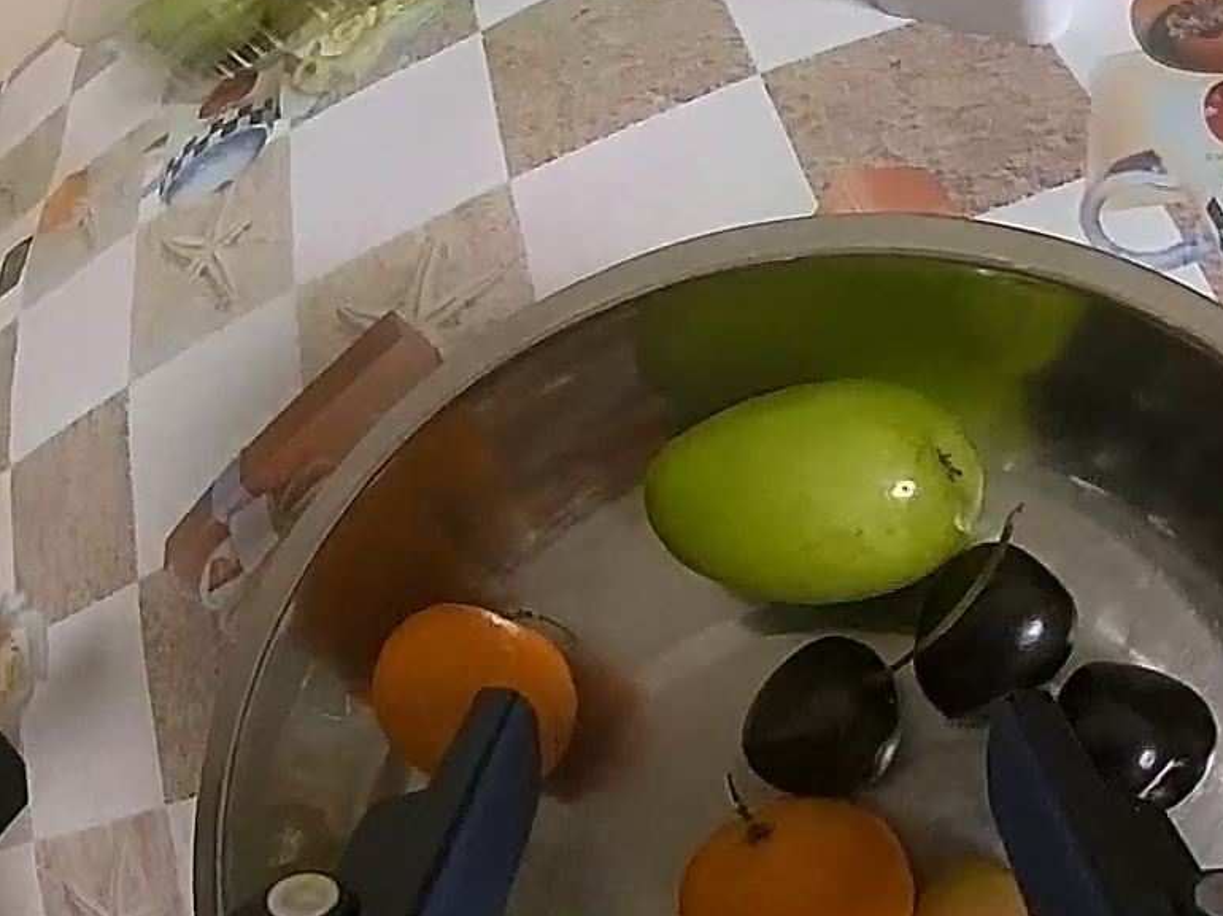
### The green mango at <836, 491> is fixed in place; which horizontal direction should the small orange at <456, 648> be shifted to reach it? Format: JSON
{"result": "right"}

### If the green mango were slid to the small orange at <456, 648>, which way would it move in the image, down or up? Format: JSON
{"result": "down"}

### Quick one: the green mango narrower than 2.1 inches? Format: JSON
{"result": true}

